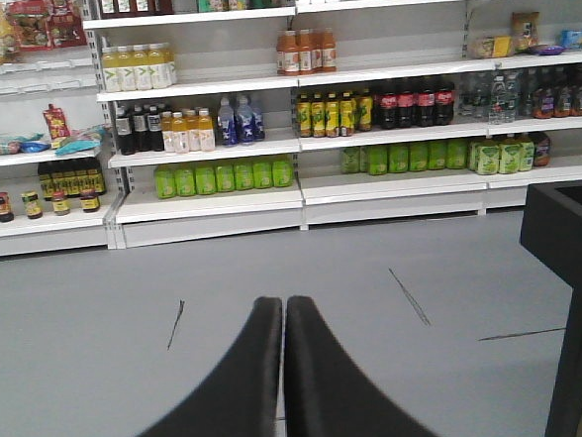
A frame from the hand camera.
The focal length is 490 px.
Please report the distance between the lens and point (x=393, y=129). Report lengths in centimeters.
Point (x=393, y=129) sits about 243.3 cm away.
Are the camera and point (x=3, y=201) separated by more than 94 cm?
yes
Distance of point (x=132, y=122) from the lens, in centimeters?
Point (x=132, y=122) sits about 229.8 cm away.
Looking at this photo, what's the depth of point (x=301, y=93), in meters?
That's 2.453 m.
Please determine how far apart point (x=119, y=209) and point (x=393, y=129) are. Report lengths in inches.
I get 55.3 in.
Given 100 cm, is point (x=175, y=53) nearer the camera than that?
no
